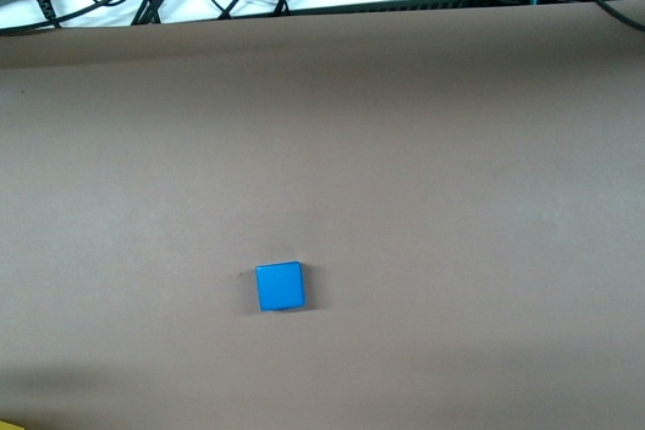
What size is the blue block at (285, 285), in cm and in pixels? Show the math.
Real span ~ 5.0 cm
Opposite edges: (257, 289), (302, 283)
Span in pixels = sqrt((302 - 257)**2 + (289 - 283)**2) = 45 px
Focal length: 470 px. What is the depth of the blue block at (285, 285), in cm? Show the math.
Depth = focal length * real span / span in pixels = 470 * 5.0 / 45 = 52.2 cm
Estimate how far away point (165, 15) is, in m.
0.571
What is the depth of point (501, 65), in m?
0.556
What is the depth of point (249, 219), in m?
0.571
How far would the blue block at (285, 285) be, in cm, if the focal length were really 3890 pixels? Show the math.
Depth = focal length * real span / span in pixels = 3890 * 5.0 / 45 = 432.2 cm
